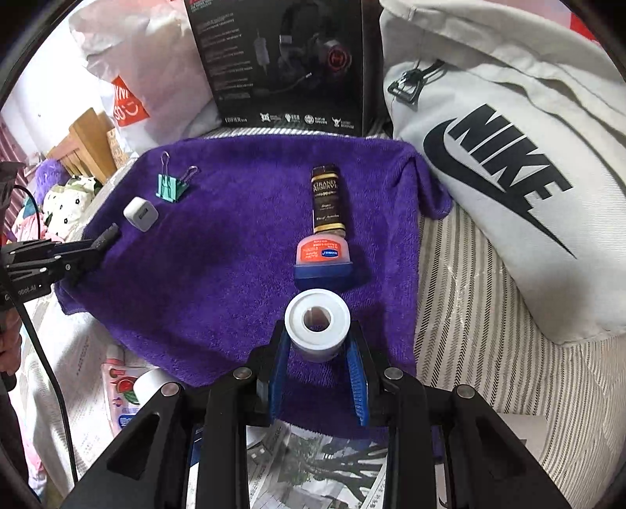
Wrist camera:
### Which object, the NIKE bag near (508, 176) or the spot at (411, 154), has more distance to the camera?
1. the spot at (411, 154)
2. the NIKE bag near (508, 176)
1

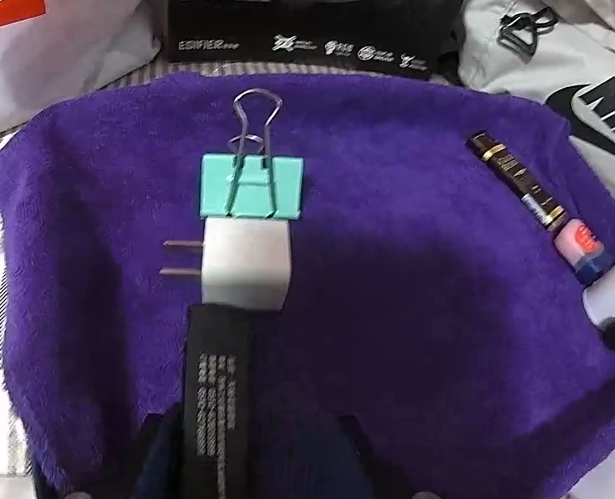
### Which object, the spot at (318, 48) or the spot at (286, 469), has more distance to the camera?
1. the spot at (286, 469)
2. the spot at (318, 48)
2

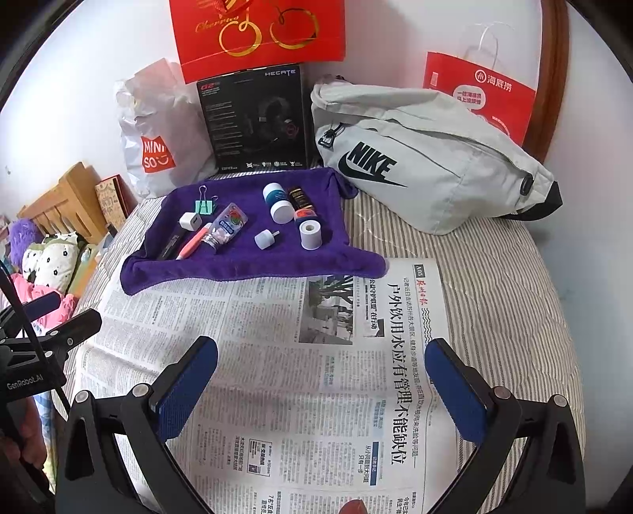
### Which object, the green binder clip near (206, 206) or the purple towel near (245, 265), has more distance to the camera?
1. the purple towel
2. the green binder clip
2

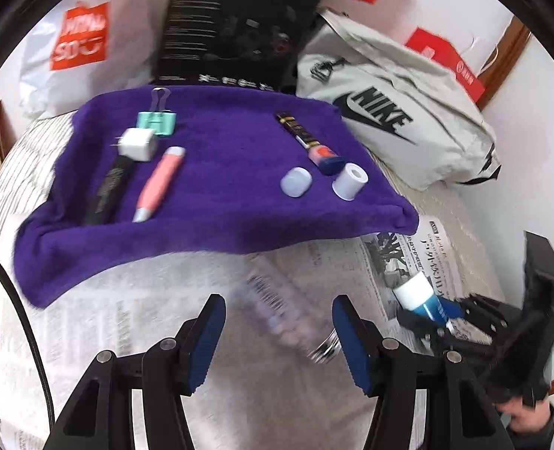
### Which object, the metal cap near (324, 347) or the spot at (365, 111), has more distance to the camera?
1. the spot at (365, 111)
2. the metal cap near (324, 347)
1

